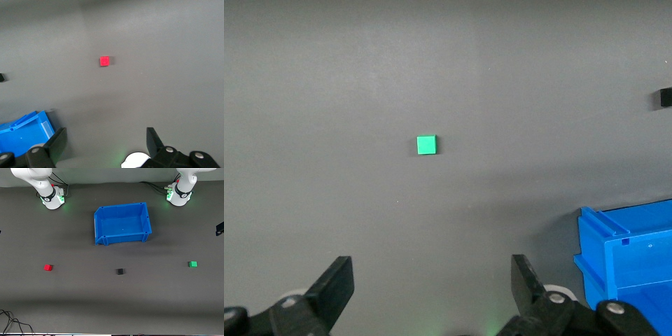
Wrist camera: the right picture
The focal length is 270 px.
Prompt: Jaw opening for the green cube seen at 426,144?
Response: 4.1 cm

